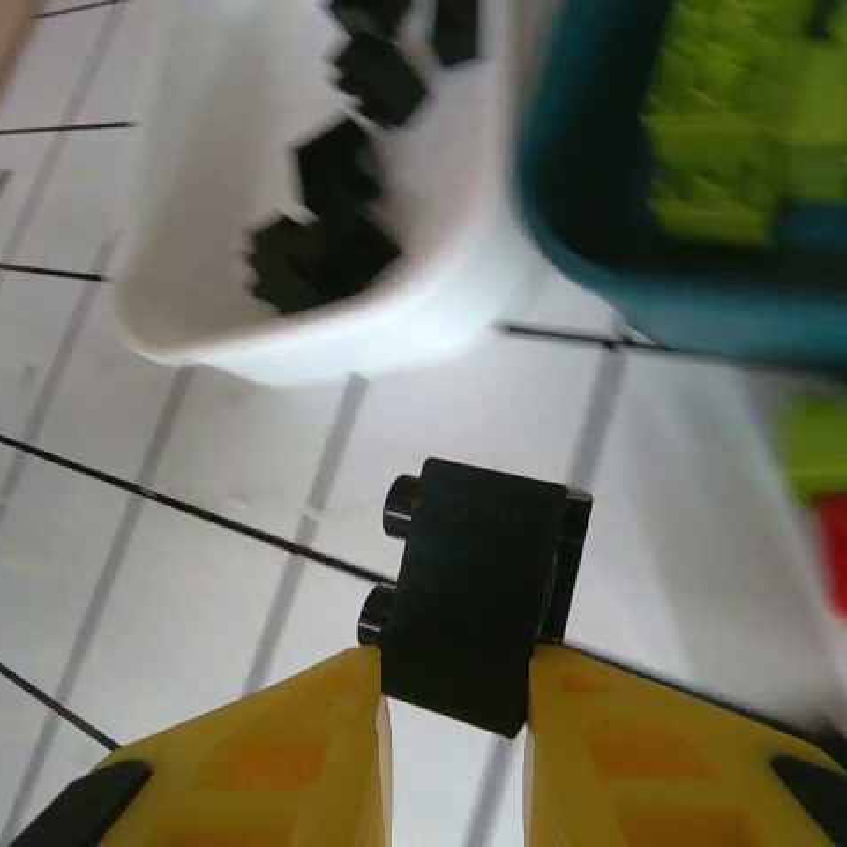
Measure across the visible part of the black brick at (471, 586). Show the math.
True span ≈ 3.2 cm
Edges: (443, 715), (496, 472)
Apparent span = √((496 - 443)² + (715 - 472)²) = 249 px
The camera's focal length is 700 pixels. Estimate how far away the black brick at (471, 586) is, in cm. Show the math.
Distance = focal length · true span / apparent span = 700 · 3.2 / 249 = 9.0 cm
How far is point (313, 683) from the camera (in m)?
0.079
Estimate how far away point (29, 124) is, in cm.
47.6
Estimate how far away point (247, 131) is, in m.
0.338
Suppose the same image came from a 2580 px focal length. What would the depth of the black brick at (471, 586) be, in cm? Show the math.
Distance = focal length · true span / apparent span = 2580 · 3.2 / 249 = 33.2 cm
